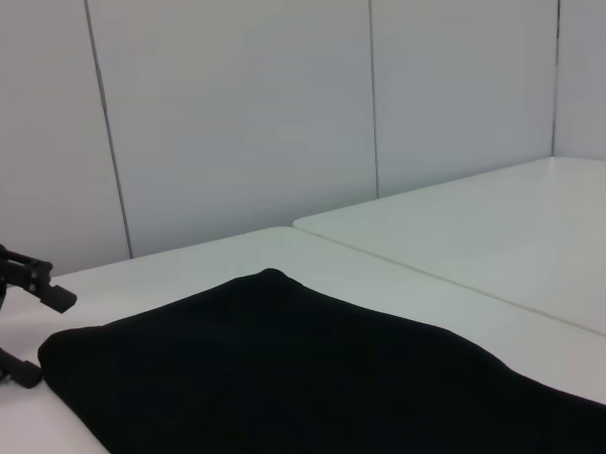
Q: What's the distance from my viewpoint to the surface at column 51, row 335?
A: 50.9 cm.
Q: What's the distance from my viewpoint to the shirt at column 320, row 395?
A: 41.0 cm.
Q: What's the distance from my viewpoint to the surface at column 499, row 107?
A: 105.5 cm.
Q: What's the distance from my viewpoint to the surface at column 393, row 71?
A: 93.1 cm.
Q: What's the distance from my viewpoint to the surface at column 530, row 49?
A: 105.9 cm.
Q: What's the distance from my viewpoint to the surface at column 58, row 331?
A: 51.6 cm.
